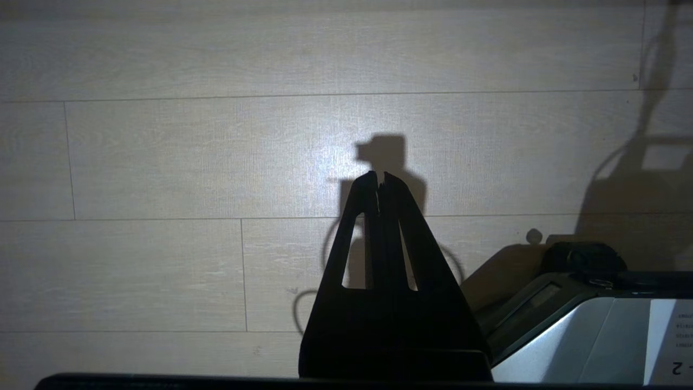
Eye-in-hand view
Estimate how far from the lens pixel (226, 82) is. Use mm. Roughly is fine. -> 556 mm.
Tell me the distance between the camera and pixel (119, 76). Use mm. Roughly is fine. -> 558 mm.
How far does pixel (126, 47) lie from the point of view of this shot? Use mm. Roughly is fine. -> 553 mm.
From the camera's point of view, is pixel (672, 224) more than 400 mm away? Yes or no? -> Yes.
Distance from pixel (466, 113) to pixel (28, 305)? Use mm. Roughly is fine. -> 808 mm.
